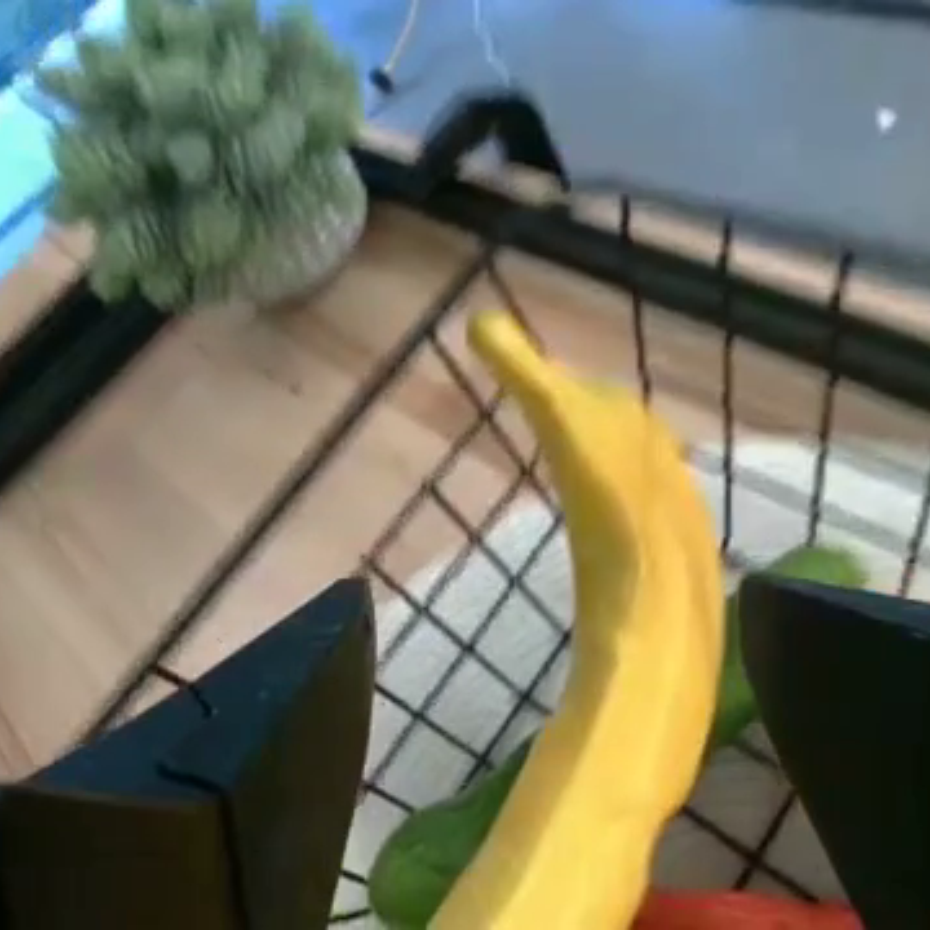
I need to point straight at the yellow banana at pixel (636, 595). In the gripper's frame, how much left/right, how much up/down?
0.027 meters right, 0.045 meters down
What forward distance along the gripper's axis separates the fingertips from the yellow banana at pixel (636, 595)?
around 0.085 meters
